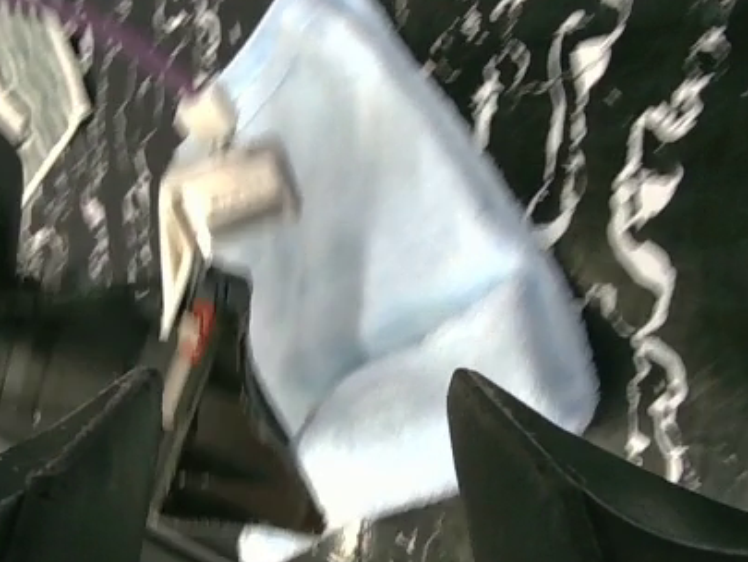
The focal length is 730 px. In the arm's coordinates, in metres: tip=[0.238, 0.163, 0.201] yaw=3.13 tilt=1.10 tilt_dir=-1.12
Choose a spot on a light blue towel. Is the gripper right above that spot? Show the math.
Light blue towel: at (409, 274)
Going straight down, the gripper lands at: (615, 355)
Offset right in the picture ~ -0.086 m
Offset up in the picture ~ 0.037 m
Picture right, in the arm's axes = (cos(yaw), sin(yaw)) = (cos(3.13), sin(3.13)) = (-1.000, 0.012)
Picture up, in the arm's axes = (-sin(yaw), cos(yaw)) = (-0.012, -1.000)
Move = offset right * picture right + offset up * picture up = -0.086 * (-1.000, 0.012) + 0.037 * (-0.012, -1.000) = (0.086, -0.038) m
Goal = tip + move = (0.238, 0.163) + (0.086, -0.038) = (0.324, 0.125) m
Length of the move = sqrt(0.086**2 + (-0.038)**2) = 0.094 m
Lined up (within 0.02 m)? 0.094 >= 0.02, so no
